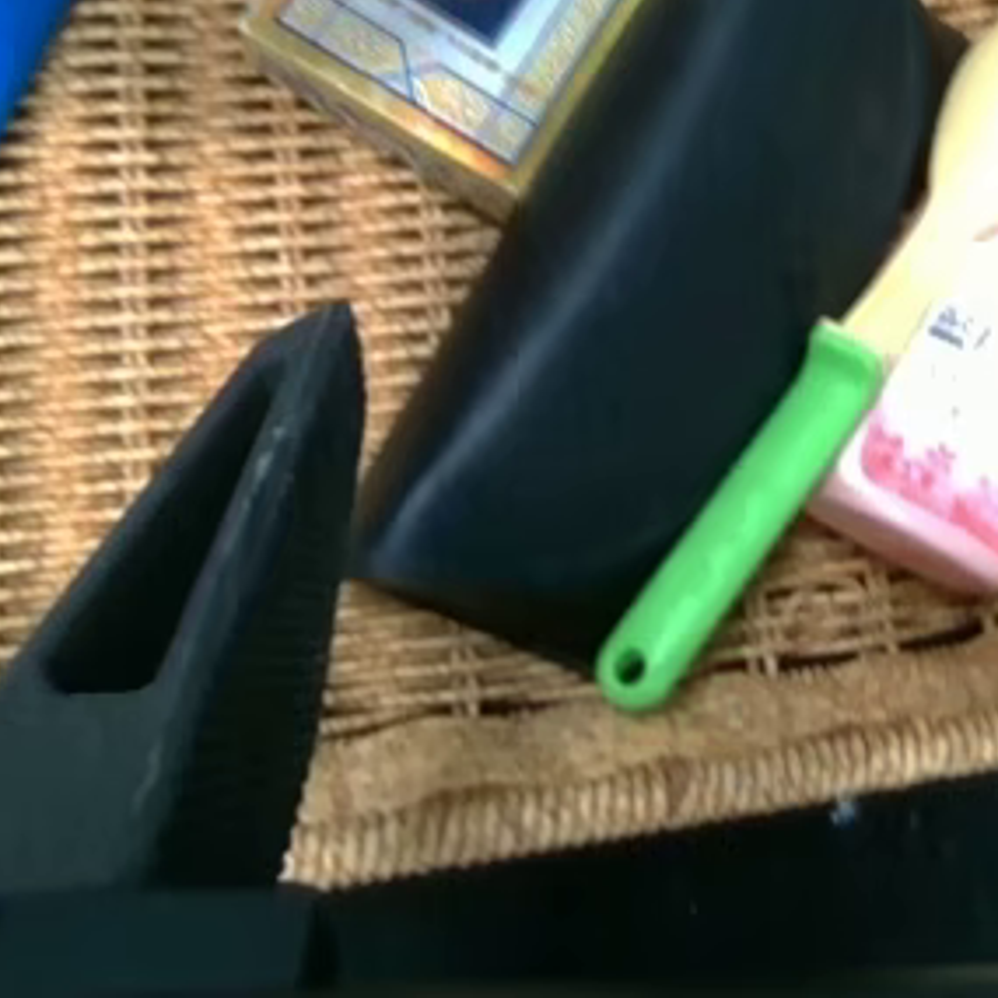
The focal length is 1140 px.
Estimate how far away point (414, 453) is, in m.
0.193
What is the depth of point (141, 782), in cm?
6.8
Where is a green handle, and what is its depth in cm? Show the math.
Location: (695, 583)
Opposite edges: (617, 706), (858, 345)
Span in the image = √((858 - 617)² + (706 - 345)²) = 434 px
Real span ≈ 7.9 cm
Depth = focal length × real span / span in the image = 1140 × 7.9 / 434 = 20.8 cm
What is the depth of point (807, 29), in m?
0.222
